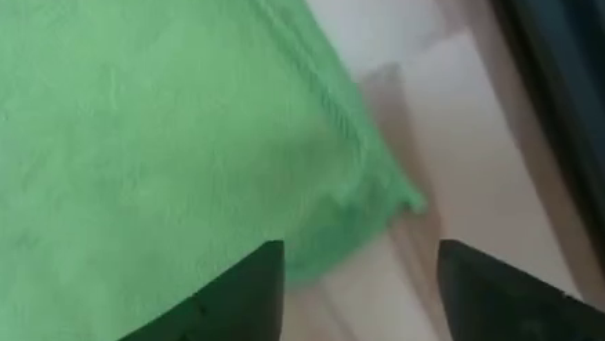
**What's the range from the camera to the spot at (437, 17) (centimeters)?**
12.1 centimeters

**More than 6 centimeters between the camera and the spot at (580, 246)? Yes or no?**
yes

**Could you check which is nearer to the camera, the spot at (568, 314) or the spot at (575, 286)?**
the spot at (568, 314)

